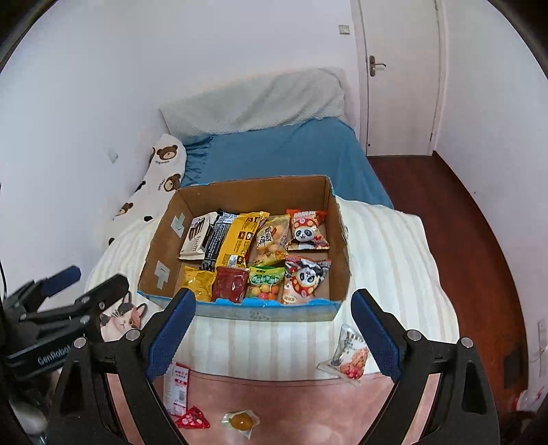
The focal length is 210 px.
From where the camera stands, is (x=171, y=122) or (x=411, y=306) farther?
(x=171, y=122)

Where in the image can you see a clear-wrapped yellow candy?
(241, 421)

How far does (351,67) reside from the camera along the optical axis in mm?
1148

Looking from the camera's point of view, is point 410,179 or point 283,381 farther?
point 410,179

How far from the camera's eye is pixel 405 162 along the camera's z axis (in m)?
1.68

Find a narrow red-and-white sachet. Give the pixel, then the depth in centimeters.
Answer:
[177, 387], 30.0 centimeters

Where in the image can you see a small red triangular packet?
[192, 418]

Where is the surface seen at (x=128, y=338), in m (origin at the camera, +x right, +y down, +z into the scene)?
(-0.061, 0.046, 0.066)

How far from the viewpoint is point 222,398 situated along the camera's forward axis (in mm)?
288

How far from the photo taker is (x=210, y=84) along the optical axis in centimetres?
130.7

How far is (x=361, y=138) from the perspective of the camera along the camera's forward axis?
1.67 m

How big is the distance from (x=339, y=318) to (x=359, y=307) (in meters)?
0.27

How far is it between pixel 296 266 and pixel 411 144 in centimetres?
207.8

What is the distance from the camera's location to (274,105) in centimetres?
140.0

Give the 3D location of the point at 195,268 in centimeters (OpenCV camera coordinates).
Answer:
(-15.4, 7.7, 40.0)

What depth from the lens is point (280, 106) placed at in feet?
4.61

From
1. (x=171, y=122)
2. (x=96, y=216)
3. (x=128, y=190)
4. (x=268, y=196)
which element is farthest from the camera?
(x=171, y=122)

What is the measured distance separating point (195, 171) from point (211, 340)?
1212mm

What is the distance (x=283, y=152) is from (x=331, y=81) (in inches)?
28.34

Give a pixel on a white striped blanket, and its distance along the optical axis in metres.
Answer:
(394,260), 0.395 metres

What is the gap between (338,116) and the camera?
56.68 inches
